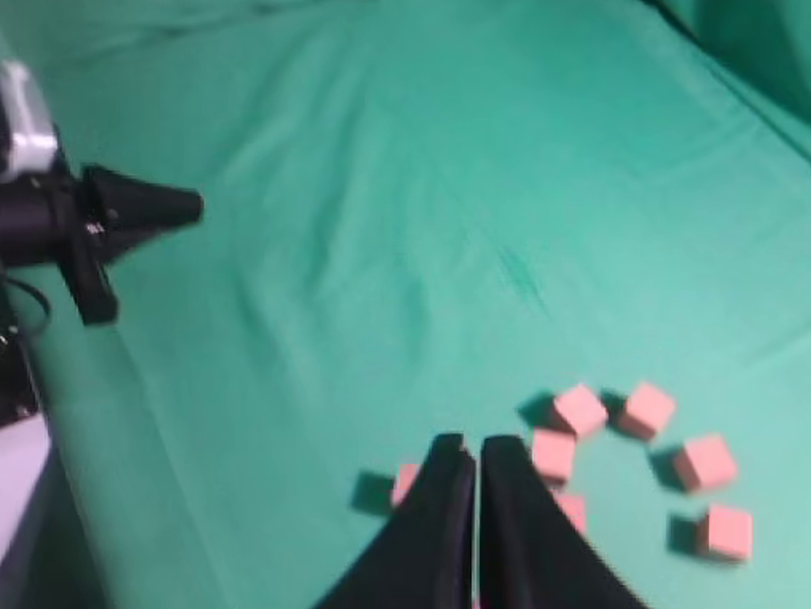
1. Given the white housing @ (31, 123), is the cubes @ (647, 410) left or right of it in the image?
right
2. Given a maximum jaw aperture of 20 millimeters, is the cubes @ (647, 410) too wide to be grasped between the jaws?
yes
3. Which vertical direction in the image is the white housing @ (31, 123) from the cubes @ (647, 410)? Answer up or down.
up
